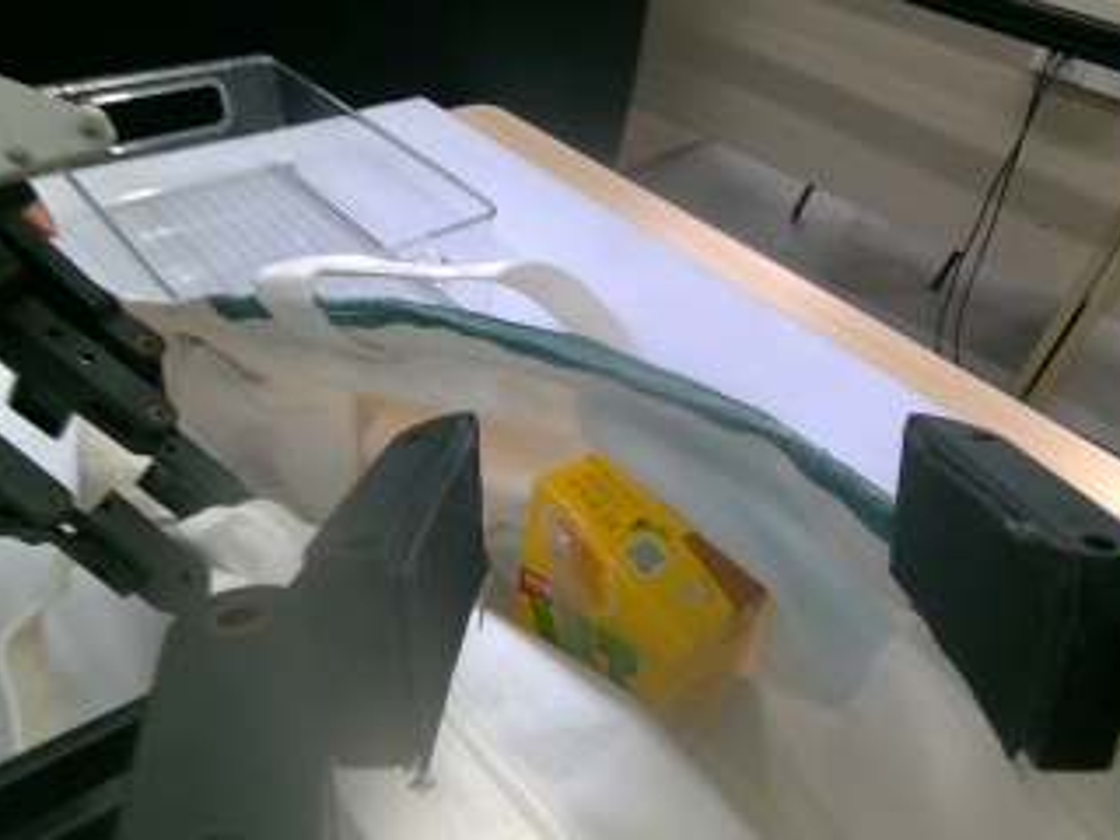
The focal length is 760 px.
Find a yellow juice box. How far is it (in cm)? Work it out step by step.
Location: (635, 596)
Opposite edges: (529, 516), (737, 664)
Size in the image = sqrt((737 - 529)**2 + (664 - 516)**2) = 255 px
Physical size ~ 7.0 cm
Distance from the camera = focal length * physical size / size in the image = 760 * 7.0 / 255 = 20.9 cm
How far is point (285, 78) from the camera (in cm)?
50.0
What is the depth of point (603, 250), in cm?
51.8
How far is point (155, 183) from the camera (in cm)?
50.9
